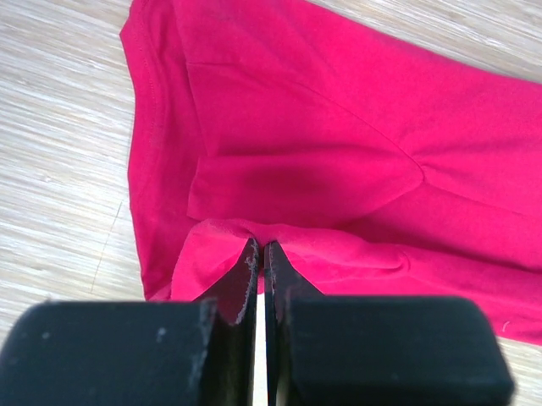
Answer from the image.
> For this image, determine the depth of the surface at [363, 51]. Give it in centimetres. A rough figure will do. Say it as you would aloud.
Twenty-four centimetres
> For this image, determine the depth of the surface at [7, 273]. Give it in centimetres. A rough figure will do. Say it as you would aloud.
Thirty-one centimetres
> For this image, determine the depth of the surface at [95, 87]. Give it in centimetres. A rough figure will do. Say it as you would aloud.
Twenty-five centimetres
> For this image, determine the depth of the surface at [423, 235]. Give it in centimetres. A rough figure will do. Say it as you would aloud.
Twenty-nine centimetres
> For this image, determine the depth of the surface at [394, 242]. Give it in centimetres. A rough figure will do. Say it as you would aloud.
Twenty-eight centimetres
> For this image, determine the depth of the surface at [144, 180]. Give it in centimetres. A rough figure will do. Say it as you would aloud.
Twenty-six centimetres
